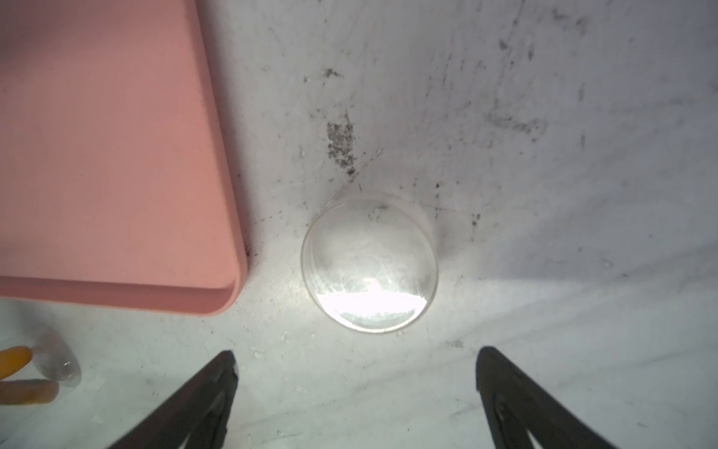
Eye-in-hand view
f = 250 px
TCP centering move for the tray seen at [97, 136]: 149 millimeters left; 63 millimeters up.
the tray seen at [97, 136] forward offset from fingertips along the gripper's axis: 85 millimeters.
